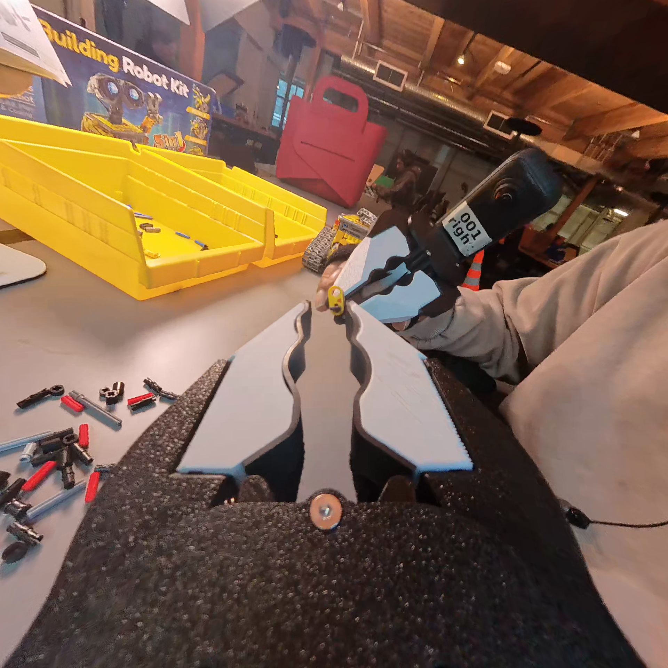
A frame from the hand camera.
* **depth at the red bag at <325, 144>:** 36 in
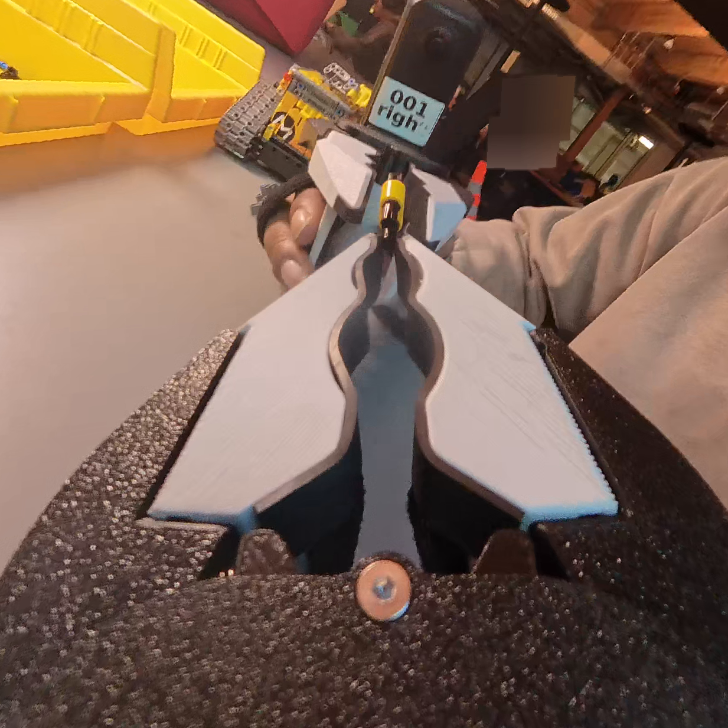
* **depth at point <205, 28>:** 21 in
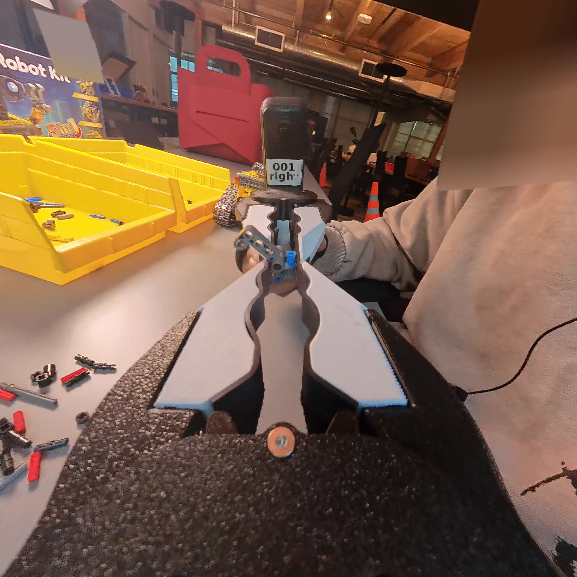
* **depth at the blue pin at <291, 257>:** 6 in
